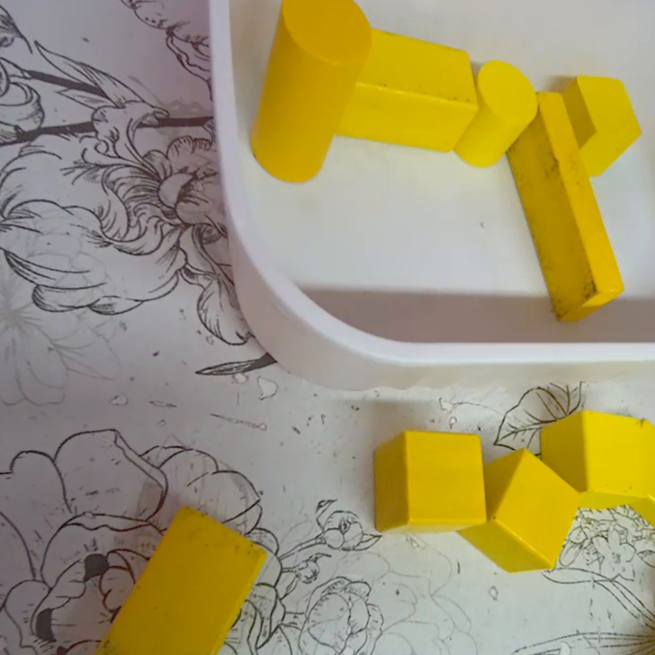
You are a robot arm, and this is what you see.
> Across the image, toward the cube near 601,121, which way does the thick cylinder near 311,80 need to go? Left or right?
right
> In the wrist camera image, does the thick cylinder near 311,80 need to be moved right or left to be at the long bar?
right
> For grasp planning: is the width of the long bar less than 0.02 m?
no
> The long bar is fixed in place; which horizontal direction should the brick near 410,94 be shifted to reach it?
right
